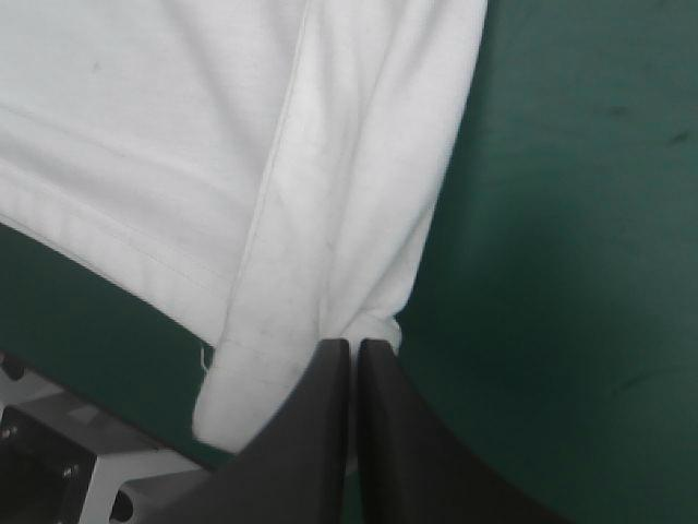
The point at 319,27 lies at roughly 0.181 m from the camera.
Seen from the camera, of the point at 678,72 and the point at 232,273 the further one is the point at 232,273.
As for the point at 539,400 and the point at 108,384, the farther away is the point at 108,384.
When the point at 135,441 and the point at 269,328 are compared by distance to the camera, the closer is the point at 269,328.
